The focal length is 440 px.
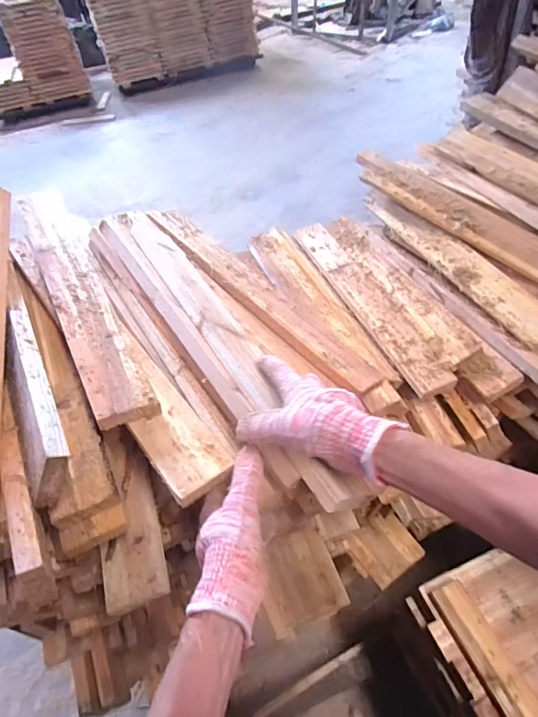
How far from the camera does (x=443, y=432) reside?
68.9 cm

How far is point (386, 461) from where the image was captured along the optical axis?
343mm

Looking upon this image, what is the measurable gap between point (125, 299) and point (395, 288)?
491 mm

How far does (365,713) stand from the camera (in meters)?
1.046

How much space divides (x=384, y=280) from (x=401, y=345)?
0.543ft

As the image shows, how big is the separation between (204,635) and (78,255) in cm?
49.7

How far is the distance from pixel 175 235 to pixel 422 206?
483mm

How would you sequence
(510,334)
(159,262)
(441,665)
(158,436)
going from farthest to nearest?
(441,665), (510,334), (159,262), (158,436)

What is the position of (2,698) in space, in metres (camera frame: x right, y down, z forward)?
(-0.723, 0.922, 1.195)

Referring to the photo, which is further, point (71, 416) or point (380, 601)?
point (380, 601)

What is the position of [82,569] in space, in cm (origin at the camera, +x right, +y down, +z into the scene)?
(-21.0, 23.8, 49.6)

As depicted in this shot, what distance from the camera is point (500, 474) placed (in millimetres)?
317

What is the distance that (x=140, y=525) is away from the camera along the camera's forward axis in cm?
46.7

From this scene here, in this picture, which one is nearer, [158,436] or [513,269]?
[158,436]

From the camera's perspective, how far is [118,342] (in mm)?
501

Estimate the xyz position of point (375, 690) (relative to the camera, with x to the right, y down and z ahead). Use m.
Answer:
(0.273, 0.852, 1.129)

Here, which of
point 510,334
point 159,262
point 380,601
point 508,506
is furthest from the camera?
point 380,601

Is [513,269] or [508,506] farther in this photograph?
[513,269]

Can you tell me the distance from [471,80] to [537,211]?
162.1cm

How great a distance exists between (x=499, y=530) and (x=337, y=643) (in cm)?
107.9

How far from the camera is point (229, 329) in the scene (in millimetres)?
532

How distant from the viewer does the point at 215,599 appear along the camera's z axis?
1.105 ft

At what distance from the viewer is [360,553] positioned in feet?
2.583
